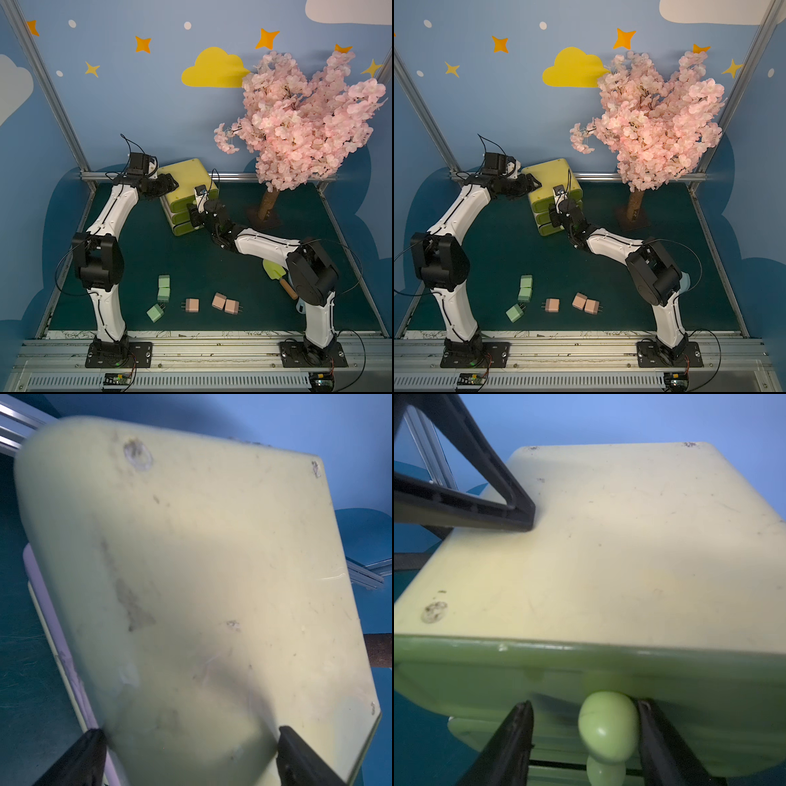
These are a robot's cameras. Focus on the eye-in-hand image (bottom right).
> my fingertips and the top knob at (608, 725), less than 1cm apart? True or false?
false
